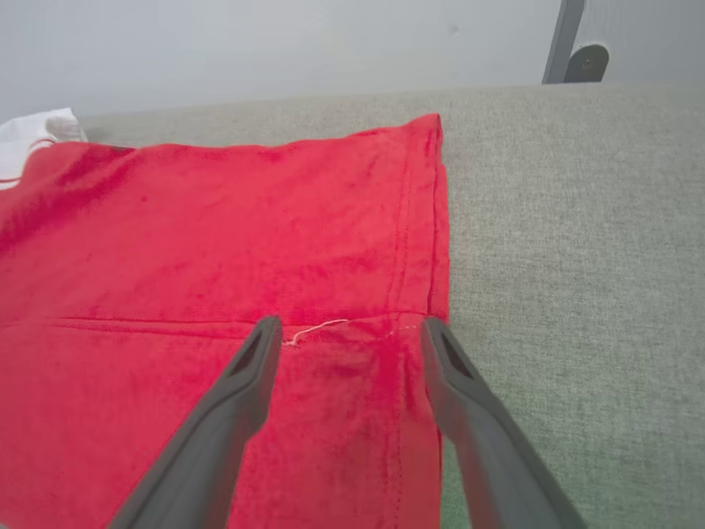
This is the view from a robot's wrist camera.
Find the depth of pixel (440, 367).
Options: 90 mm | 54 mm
90 mm
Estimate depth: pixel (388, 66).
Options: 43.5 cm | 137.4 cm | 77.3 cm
43.5 cm
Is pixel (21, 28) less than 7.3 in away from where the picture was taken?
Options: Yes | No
No
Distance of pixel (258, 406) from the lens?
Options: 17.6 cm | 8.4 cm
8.4 cm
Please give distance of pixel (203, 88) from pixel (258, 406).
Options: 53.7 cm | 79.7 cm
53.7 cm
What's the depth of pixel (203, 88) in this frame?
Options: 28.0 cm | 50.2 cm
50.2 cm
